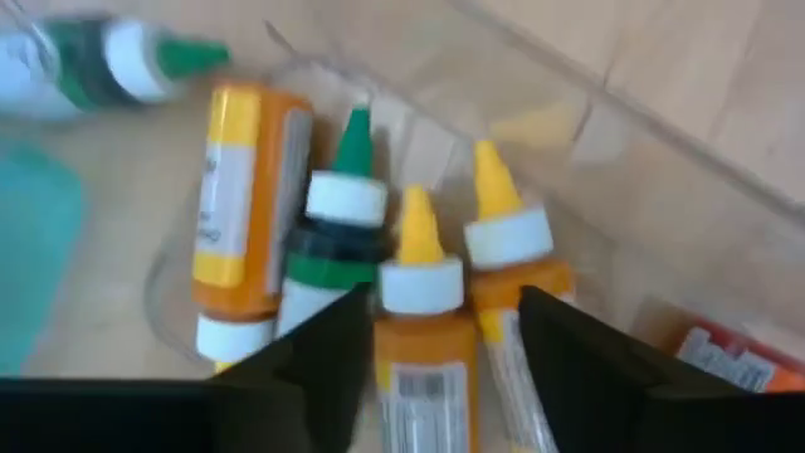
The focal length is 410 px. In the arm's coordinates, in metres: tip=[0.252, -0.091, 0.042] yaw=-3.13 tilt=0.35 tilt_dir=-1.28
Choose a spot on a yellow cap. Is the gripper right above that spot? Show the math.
Yellow cap: at (421, 302)
Going straight down, the gripper lands at: (444, 290)
Gap right in the image ≈ -0.007 m
Gap up in the image ≈ -0.004 m
Image right, in the arm's axes = (cos(yaw), sin(yaw)) = (cos(-3.13), sin(-3.13)) = (-1.000, -0.012)
Image up, in the arm's axes = (-sin(yaw), cos(yaw)) = (0.012, -1.000)
Move = gap right × image right + gap up × image up = -0.007 × (-1.000, -0.012) + (-0.004) × (0.012, -1.000) = (0.007, 0.004) m
Target = tip + move = (0.252, -0.091) + (0.007, 0.004) = (0.259, -0.087) m
Distance to move = √(0.007² + 0.004²) = 0.008 m
Lined up (within 0.02 m)? 0.008 < 0.02, so yes
